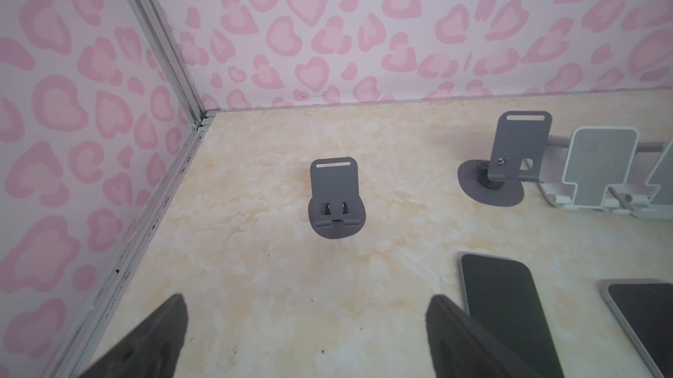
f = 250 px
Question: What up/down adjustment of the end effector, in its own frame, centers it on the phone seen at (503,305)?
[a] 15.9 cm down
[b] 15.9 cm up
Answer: [a]

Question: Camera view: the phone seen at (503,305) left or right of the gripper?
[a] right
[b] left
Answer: [a]

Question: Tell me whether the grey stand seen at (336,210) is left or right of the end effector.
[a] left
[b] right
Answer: [b]

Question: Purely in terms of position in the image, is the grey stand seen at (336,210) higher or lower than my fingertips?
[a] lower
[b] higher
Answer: [b]

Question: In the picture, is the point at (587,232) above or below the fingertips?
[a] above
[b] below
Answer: [a]

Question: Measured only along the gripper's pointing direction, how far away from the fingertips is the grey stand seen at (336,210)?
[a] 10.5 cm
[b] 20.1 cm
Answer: [b]

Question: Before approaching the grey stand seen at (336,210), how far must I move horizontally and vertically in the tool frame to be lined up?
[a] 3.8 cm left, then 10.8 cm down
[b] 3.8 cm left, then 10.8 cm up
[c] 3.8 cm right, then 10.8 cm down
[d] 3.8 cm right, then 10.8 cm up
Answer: [c]

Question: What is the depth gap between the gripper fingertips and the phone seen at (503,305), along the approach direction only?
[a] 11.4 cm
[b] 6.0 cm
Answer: [a]

